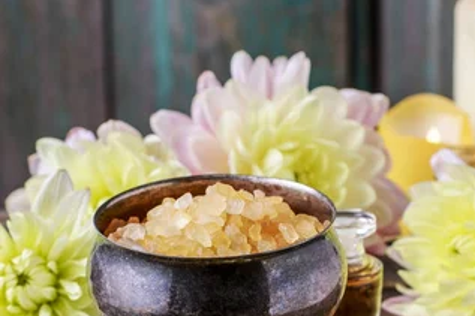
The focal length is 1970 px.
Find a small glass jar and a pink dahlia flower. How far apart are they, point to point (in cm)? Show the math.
Small glass jar: at (355, 298), depth ~ 72.5 cm
Pink dahlia flower: at (286, 134), depth ~ 74.4 cm
Difference in the image plane ~ 6.6 cm
Depth difference = 74.4 - 72.5 = 1.9 cm
Distance = sqrt(difference in the image plane**2 + depth difference**2) = sqrt(6.6**2 + 1.9**2) = 6.9 cm
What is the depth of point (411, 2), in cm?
124.2
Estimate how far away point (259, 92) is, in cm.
76.4
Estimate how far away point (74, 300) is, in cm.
69.3
